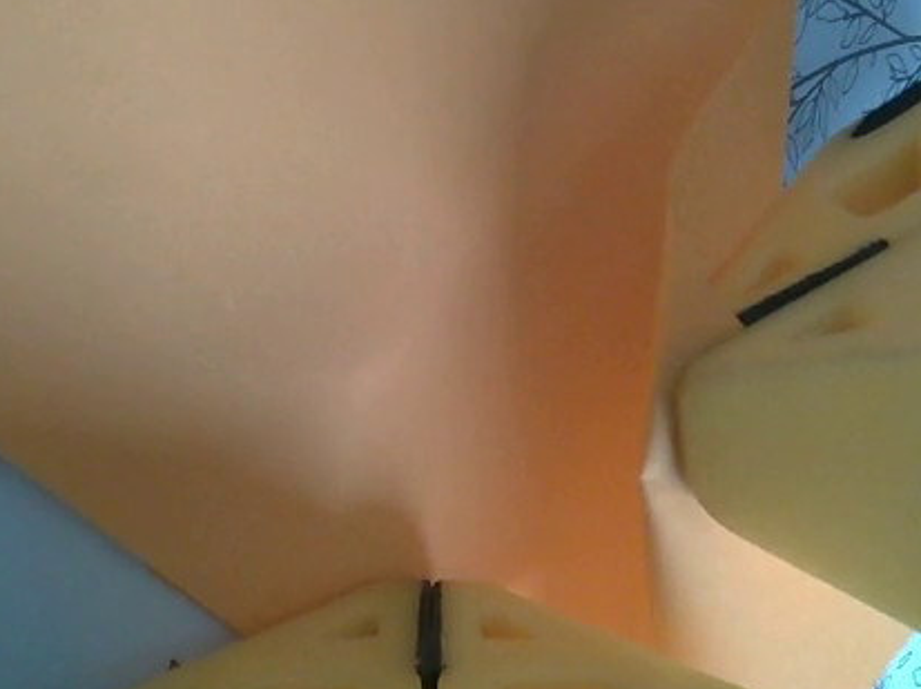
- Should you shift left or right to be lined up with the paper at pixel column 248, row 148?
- Left
